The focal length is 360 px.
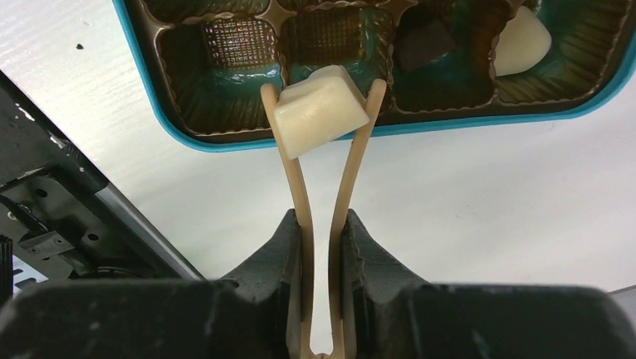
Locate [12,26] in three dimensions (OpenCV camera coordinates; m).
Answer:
(-0.139, -0.070, 0.166)

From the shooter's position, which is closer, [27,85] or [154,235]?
[27,85]

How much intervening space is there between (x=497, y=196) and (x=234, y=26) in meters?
0.198

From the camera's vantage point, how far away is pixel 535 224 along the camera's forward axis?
262 millimetres

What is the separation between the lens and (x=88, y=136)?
20.0 cm

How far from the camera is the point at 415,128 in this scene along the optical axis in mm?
145

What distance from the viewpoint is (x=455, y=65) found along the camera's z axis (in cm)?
16.1

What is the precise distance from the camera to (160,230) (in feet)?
0.802

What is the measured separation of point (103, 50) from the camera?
0.174 meters

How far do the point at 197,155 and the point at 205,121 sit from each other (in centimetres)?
6.8

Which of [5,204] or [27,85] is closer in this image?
[27,85]

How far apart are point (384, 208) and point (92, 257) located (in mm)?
200

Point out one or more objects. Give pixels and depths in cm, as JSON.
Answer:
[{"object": "cream-white chocolate", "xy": [320, 111], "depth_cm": 10.2}, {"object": "open teal box", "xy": [143, 66], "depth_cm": 12.1}]

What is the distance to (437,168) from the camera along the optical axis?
22.6 centimetres

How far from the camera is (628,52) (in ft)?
0.434

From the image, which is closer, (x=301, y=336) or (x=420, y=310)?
(x=420, y=310)

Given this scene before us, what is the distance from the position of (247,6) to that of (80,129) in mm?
128

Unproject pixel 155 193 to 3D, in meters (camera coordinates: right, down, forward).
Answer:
(-0.101, 0.009, 0.226)
